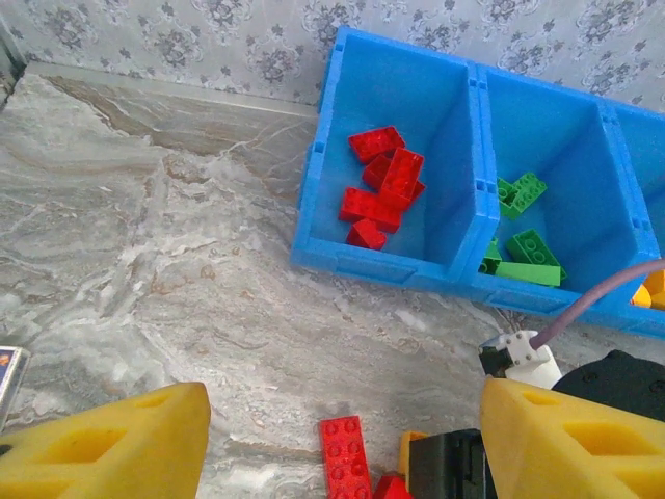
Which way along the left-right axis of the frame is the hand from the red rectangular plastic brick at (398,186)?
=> left
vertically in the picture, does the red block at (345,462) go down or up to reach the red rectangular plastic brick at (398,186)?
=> up
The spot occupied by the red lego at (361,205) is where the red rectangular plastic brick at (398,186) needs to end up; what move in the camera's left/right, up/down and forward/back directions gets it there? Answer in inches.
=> 1.5 inches to the left, 0.7 inches down, 0.1 inches forward
